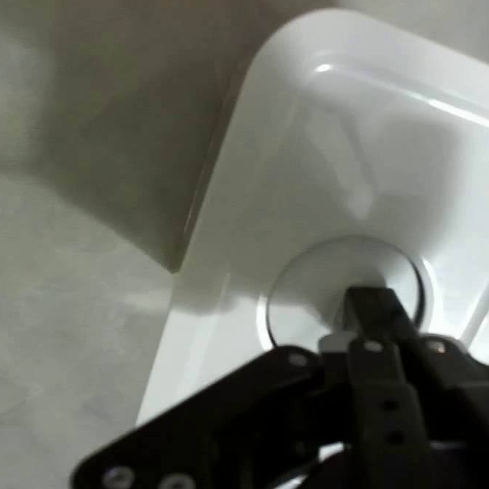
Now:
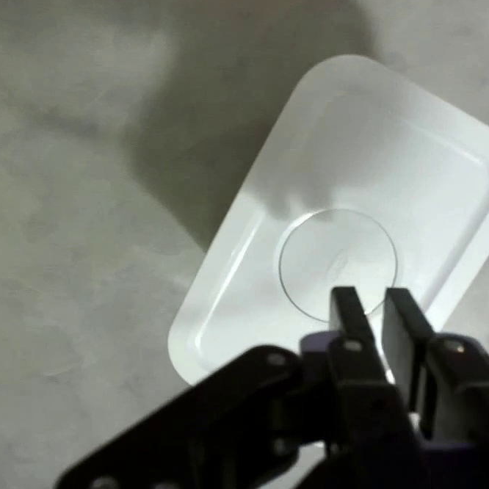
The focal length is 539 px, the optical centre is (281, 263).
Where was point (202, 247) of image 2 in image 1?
[147, 241]
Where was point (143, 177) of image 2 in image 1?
[48, 160]
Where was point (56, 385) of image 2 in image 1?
[2, 425]
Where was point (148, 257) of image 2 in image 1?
[79, 259]
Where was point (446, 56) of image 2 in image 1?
out of view
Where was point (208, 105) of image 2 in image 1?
[114, 51]
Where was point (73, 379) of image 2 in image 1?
[21, 415]
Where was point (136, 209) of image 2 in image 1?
[49, 203]
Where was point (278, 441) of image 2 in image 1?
on the gripper
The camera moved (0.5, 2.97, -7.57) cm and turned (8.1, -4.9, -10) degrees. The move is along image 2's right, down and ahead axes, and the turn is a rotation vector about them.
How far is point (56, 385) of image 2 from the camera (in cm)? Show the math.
In image 1: (2, 425)
Lens distortion: small
Without the rotation = (2, 425) rotated by (-8.1, 4.9, 10) degrees = (16, 454)
Disparity in y = 454 − 385 = 69 px
Pixels from centre = 454 − 263 = 191 px
Depth = (focal length × move down − pixels from centre × move ahead) ÷ disparity = (539 × 2.97 − 191 × (-7.57)) ÷ 69 = (1600.83 − (-1445.87)) ÷ 69 = 3046.7 ÷ 69 = 44.2 cm
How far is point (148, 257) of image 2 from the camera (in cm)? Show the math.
In image 1: (79, 259)
Lens distortion: small
Without the rotation = (79, 259) rotated by (-8.1, 4.9, 10) degrees = (126, 304)
Disparity in y = 304 − 257 = 47 px
Pixels from centre = 304 − 263 = 41 px
Depth = (focal length × move down − pixels from centre × move ahead) ÷ disparity = (539 × 2.97 − 41 × (-7.57)) ÷ 47 = (1600.83 − (-310.37)) ÷ 47 = 1911.2 ÷ 47 = 40.7 cm
